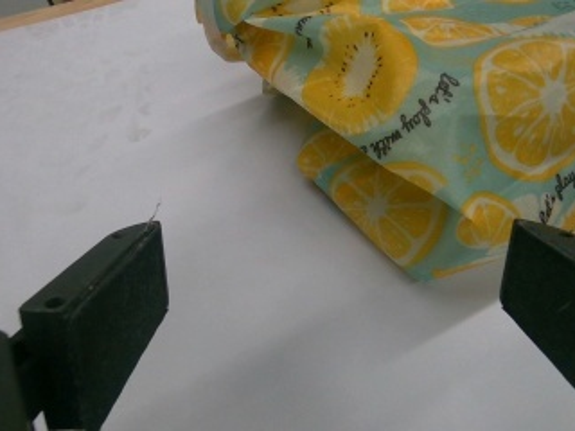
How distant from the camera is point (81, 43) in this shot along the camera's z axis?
11.38 inches

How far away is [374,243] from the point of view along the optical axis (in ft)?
0.55

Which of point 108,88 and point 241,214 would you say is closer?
point 241,214

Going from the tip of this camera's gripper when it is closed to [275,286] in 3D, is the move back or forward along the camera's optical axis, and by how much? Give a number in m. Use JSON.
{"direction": "forward", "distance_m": 0.044}

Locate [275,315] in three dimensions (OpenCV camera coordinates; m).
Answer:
(-0.004, 0.038, 0.150)

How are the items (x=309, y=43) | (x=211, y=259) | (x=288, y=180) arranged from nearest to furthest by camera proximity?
(x=309, y=43), (x=211, y=259), (x=288, y=180)

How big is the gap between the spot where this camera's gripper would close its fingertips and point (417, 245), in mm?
45

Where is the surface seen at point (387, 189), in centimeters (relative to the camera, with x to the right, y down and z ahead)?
(3.8, -1.0, 15.0)

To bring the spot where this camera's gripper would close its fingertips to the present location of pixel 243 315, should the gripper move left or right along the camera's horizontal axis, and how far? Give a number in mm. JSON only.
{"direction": "left", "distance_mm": 28}

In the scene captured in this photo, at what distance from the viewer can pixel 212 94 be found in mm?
242

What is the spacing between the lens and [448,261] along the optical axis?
0.13 meters

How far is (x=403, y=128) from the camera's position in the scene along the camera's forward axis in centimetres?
12.0

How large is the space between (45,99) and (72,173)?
0.257ft

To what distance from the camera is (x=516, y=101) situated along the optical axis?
0.398 feet

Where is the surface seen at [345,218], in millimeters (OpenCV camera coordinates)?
(26, 1, 177)

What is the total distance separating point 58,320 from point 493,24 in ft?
0.53

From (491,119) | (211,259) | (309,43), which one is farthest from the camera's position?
(211,259)

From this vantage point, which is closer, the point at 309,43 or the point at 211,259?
the point at 309,43

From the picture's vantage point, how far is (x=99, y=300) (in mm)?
68

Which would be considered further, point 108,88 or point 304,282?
point 108,88

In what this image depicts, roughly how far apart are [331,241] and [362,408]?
67 mm

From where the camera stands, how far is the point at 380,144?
12.4 cm

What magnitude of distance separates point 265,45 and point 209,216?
0.08 meters

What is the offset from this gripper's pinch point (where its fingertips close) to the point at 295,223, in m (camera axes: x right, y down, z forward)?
(-0.007, -0.004, 0.063)

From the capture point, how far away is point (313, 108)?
0.460ft

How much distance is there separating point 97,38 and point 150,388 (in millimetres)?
267
